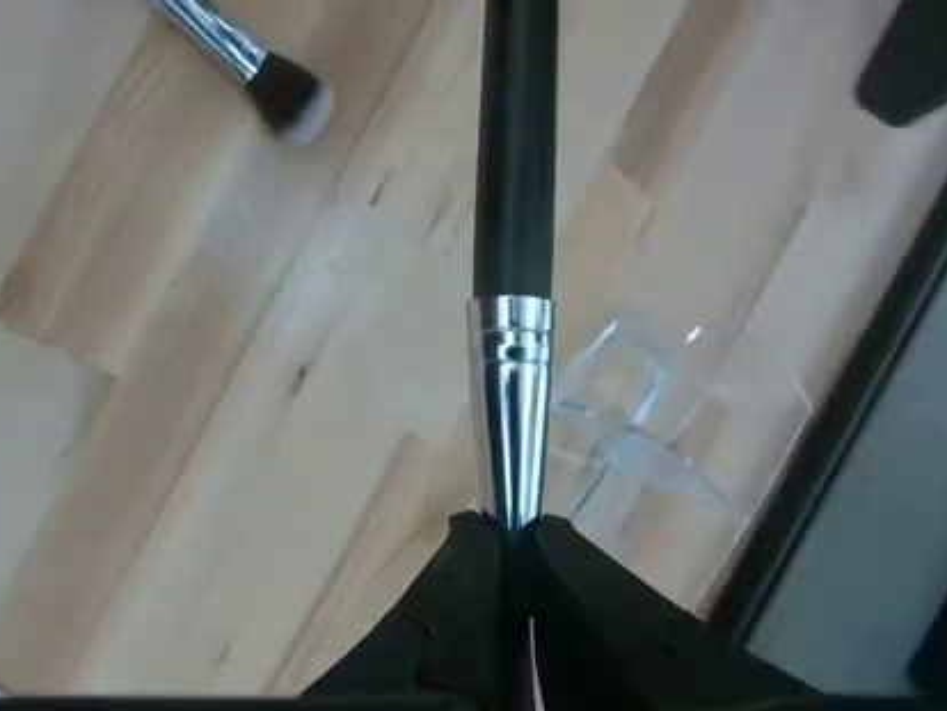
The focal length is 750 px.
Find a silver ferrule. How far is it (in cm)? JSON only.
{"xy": [508, 321], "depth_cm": 9.9}
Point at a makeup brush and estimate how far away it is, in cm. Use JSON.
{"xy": [289, 94], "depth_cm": 24.8}
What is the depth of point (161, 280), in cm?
25.2
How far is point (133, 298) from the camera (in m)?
0.250
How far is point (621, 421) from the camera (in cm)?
36.9
